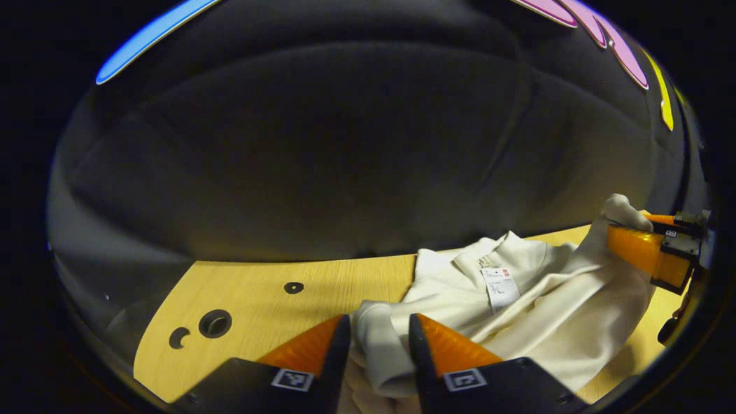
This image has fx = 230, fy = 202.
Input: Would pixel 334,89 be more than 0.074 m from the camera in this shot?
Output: yes
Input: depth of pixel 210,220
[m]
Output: about 0.21 m
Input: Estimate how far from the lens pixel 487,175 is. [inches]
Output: about 7 in
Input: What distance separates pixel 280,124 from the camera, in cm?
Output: about 14 cm
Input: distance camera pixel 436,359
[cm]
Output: about 7 cm
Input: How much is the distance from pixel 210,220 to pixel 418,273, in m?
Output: about 0.25 m
